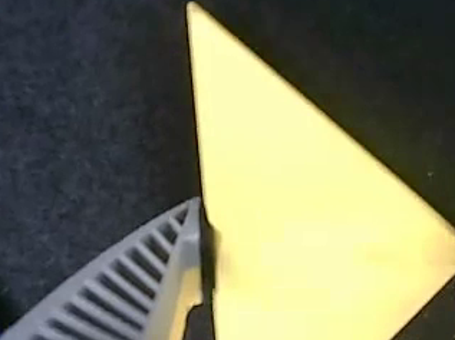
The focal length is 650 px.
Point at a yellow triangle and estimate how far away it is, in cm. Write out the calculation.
Position in the image: (333, 253)
Endpoints: (216, 238), (441, 218)
Span in the image = √((441 - 216)² + (238 - 218)²) = 226 px
True span ≈ 3.9 cm
Distance = focal length · true span / span in the image = 650 · 3.9 / 226 = 11.2 cm
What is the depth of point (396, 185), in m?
0.111
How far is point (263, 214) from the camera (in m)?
0.113
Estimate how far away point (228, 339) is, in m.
0.122
